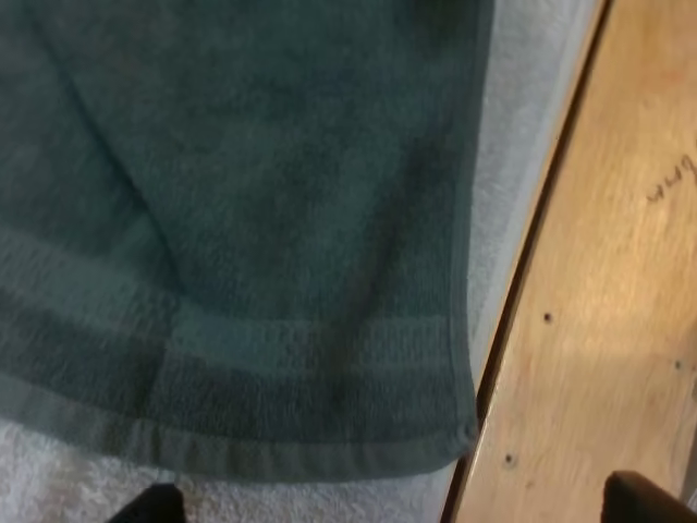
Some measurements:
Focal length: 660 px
(1) Let me check the distance from the surface at (587, 465) to the surface at (247, 107). (Unit: cm) Tell me briefly.
Solution: Just about 19.9cm.
(2) Of the surface at (393, 56) and the surface at (51, 469), which sits deeper in the scene? Tell me briefly.
Solution: the surface at (393, 56)
(3) How far do you reckon the surface at (308, 321) is from the surface at (252, 466) (cm)? Answer in a sentence.
Solution: The distance is about 5.7cm.
(4) need distance the surface at (393, 56) to the surface at (126, 497)
(Unit: cm) Answer in a sentence.
Solution: The distance is about 20.2cm.
